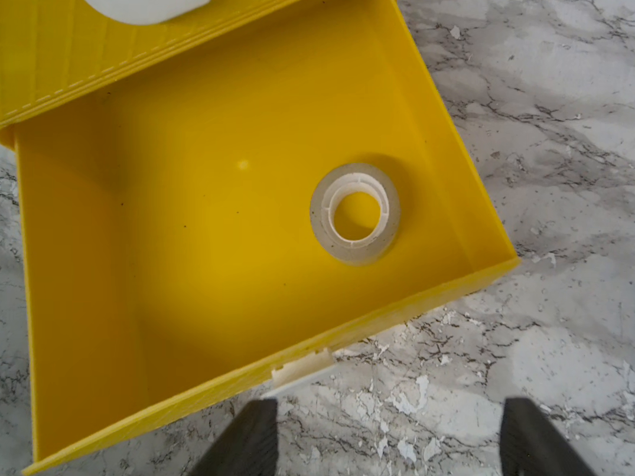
The fingertips would come level with the tape at [360, 178] after a forward move of 4.9 inches.
The lateral move that lines the hand up with the tape at [360, 178] is 0.4 inches left.
